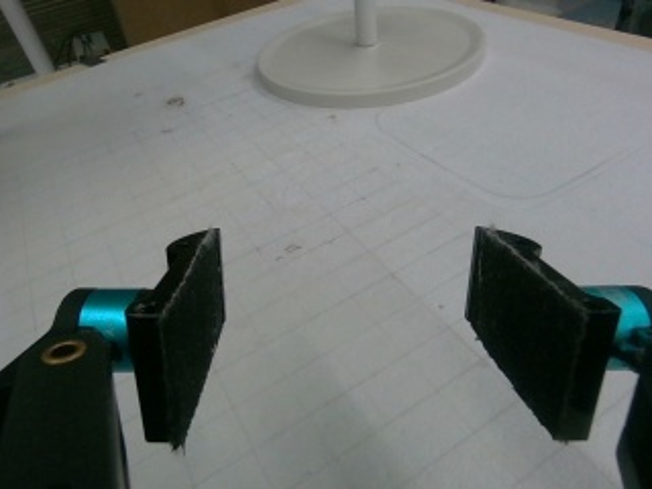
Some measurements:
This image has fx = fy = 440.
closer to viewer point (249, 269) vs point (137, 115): point (249, 269)
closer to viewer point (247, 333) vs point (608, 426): point (608, 426)
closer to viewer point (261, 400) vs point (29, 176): point (261, 400)
